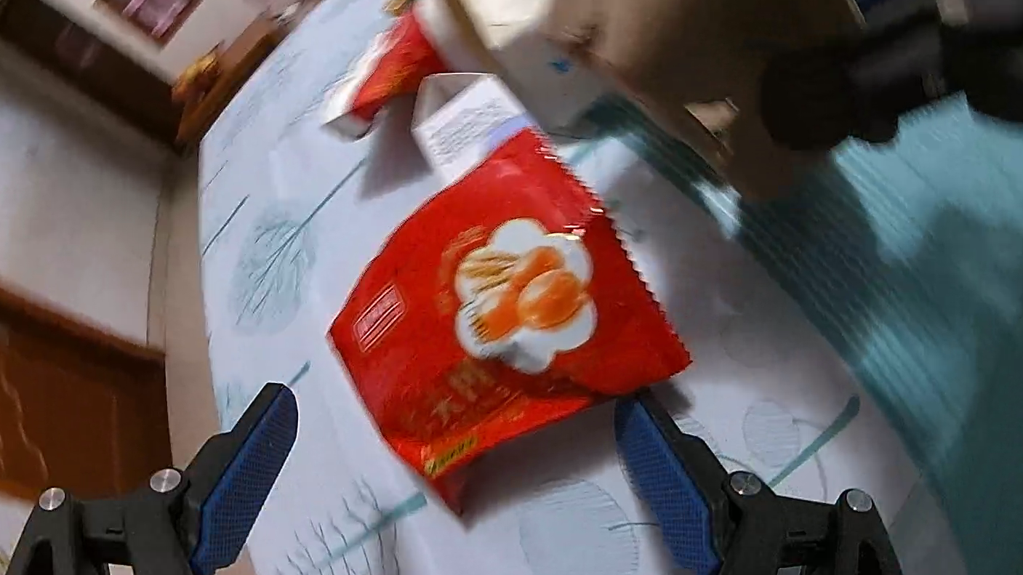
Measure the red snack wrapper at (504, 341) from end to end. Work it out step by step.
Actual size ≈ 6.9 cm
Opposite edges: (422, 206), (553, 421)
Apparent size = √((553 − 422)² + (421 − 206)²) = 252 px
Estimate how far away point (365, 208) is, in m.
0.218
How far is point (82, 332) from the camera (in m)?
1.454
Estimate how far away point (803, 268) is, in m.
0.101
